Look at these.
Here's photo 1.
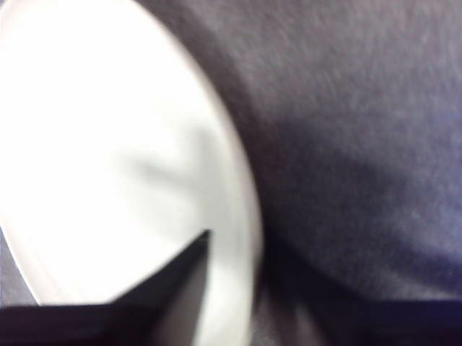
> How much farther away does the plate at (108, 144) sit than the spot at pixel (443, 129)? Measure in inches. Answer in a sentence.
In this image, the plate at (108, 144) is behind the spot at pixel (443, 129) by roughly 3.0 inches.
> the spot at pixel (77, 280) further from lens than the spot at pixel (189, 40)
yes
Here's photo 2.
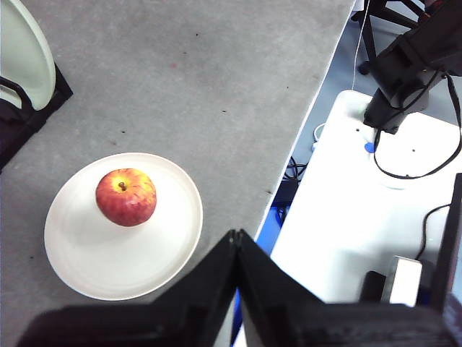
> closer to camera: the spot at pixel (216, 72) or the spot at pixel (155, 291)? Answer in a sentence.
The nearer to the camera, of the spot at pixel (216, 72) and the spot at pixel (155, 291), is the spot at pixel (155, 291).
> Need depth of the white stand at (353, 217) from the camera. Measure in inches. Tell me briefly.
The depth of the white stand at (353, 217) is 18.7 inches.
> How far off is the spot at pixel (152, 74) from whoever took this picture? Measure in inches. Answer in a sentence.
Looking through the camera, the spot at pixel (152, 74) is about 22.5 inches away.
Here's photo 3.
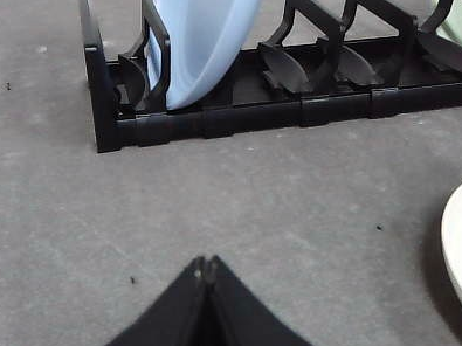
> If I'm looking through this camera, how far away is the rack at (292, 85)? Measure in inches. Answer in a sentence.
In camera coordinates, the rack at (292, 85) has a depth of 16.5 inches.
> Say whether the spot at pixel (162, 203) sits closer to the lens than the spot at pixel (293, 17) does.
yes
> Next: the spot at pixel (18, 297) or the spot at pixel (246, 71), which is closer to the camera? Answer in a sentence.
Between the spot at pixel (18, 297) and the spot at pixel (246, 71), the lens is nearest to the spot at pixel (18, 297).
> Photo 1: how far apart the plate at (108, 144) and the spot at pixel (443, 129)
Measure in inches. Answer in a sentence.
The distance from the plate at (108, 144) to the spot at pixel (443, 129) is 5.6 inches.
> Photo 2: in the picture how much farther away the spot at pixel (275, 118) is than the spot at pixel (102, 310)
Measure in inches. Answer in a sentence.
Seen from the camera, the spot at pixel (275, 118) lies further off than the spot at pixel (102, 310) by about 19.1 inches.
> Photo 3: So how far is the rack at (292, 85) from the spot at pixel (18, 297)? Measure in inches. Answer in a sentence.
The distance from the rack at (292, 85) to the spot at pixel (18, 297) is 10.1 inches.
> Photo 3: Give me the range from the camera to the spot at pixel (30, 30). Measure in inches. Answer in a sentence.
The z-distance from the camera to the spot at pixel (30, 30) is 21.6 inches.
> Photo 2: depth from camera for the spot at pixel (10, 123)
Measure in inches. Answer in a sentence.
The photo places the spot at pixel (10, 123) at a depth of 19.7 inches.
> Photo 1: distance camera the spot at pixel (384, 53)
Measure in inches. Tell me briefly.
The spot at pixel (384, 53) sits 3.6 inches from the camera.
